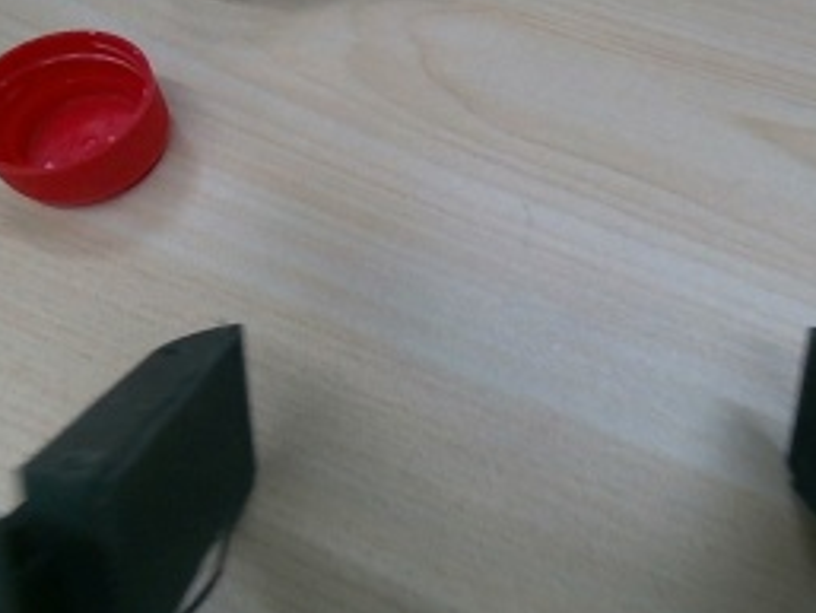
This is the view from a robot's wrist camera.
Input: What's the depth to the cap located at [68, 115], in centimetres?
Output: 12.9 centimetres
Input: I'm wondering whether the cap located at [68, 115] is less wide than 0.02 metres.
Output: No
